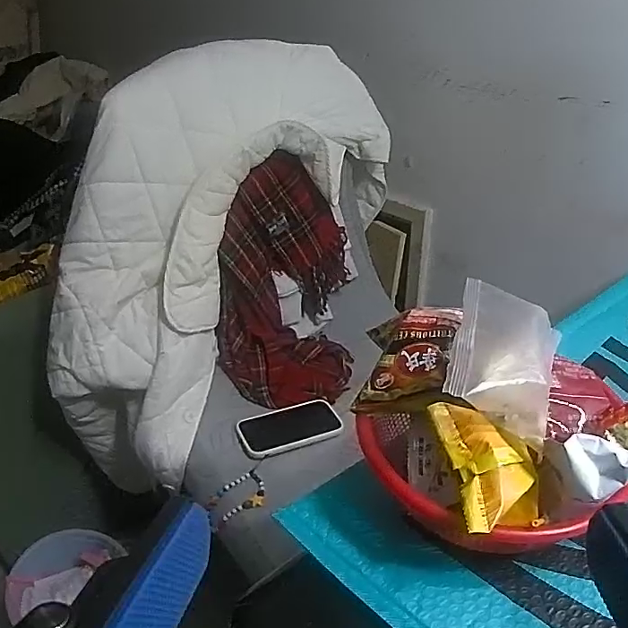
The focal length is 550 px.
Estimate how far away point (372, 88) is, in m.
1.014
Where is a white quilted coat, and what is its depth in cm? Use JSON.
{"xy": [178, 136], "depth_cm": 67.6}
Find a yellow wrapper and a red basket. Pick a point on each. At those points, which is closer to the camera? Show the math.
Yellow wrapper: pixel (496, 471), depth ≈ 26.2 cm
Red basket: pixel (377, 431), depth ≈ 31.4 cm
Comparison: 26.2 < 31.4
Closer: yellow wrapper
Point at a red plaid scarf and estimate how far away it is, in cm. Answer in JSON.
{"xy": [283, 225], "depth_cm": 82.8}
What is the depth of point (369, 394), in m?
0.312
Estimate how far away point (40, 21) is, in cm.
209.3
